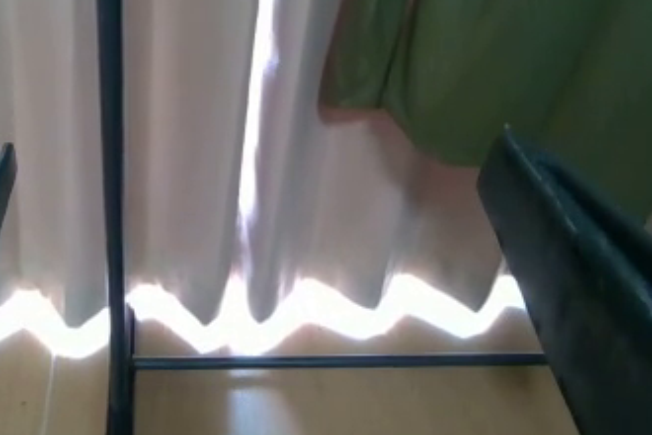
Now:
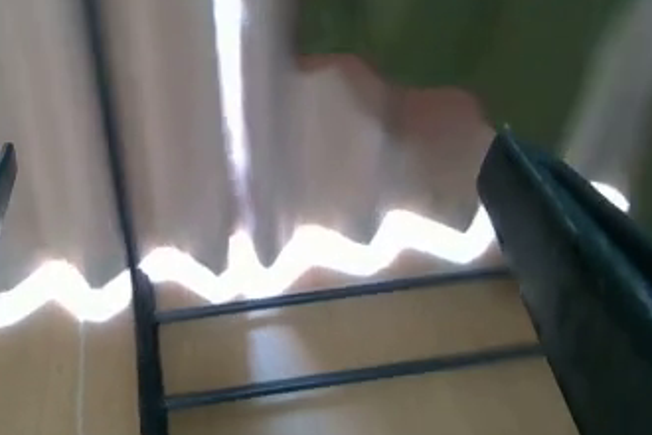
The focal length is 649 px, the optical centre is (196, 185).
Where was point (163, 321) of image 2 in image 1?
[141, 367]
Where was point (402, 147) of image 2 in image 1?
[420, 215]
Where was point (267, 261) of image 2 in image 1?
[261, 316]
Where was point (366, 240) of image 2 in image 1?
[370, 304]
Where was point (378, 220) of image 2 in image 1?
[385, 285]
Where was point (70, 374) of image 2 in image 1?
[33, 416]
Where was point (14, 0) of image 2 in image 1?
[23, 9]
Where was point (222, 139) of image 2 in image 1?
[233, 180]
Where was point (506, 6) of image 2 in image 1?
[573, 96]
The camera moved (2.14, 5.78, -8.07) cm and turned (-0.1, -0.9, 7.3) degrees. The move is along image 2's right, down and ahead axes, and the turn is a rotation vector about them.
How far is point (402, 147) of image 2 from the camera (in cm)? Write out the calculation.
In image 1: (420, 215)
Lens distortion: small
Without the rotation = (420, 215) rotated by (0.1, 0.9, -7.3) degrees = (433, 185)
Shift in y = 185 - 147 = 38 px
Pixels from centre = 185 - 185 = 0 px
Depth = (focal length * move down - pixels from centre * move ahead) / shift = (649 * 5.78 - 0 * (-8.07)) / 38 = (3751.22 - 0) / 38 = 3751.22 / 38 = 98.7 cm
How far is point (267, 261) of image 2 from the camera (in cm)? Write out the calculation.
In image 1: (261, 316)
Lens distortion: small
Without the rotation = (261, 316) rotated by (0.1, 0.9, -7.3) degrees = (287, 305)
Shift in y = 305 - 261 = 44 px
Pixels from centre = 305 - 185 = 120 px
Depth = (focal length * move down - pixels from centre * move ahead) / shift = (649 * 5.78 - 120 * (-8.07)) / 44 = (3751.22 - (-968.4)) / 44 = 4719.62 / 44 = 107.3 cm
